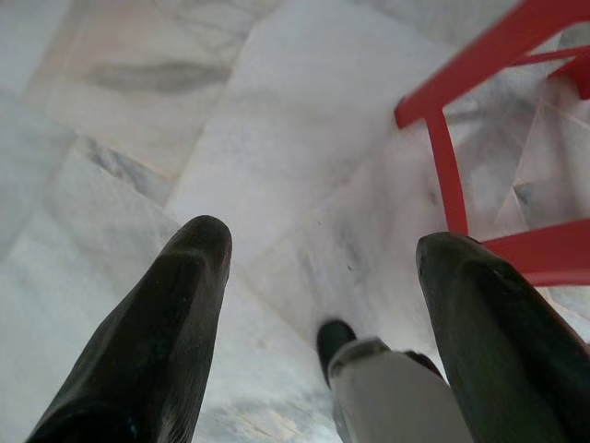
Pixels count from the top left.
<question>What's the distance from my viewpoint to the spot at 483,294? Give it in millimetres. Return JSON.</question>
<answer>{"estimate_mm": 69}</answer>
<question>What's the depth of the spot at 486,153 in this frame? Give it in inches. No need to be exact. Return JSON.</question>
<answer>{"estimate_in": 26}</answer>
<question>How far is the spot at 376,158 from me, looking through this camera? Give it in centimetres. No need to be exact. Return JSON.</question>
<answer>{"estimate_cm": 66}</answer>
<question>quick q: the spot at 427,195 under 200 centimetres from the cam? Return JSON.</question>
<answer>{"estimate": true}</answer>
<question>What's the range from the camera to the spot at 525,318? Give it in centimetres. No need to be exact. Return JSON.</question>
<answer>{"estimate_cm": 6}</answer>
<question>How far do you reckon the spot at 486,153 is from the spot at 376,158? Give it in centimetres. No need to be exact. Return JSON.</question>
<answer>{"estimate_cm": 20}</answer>
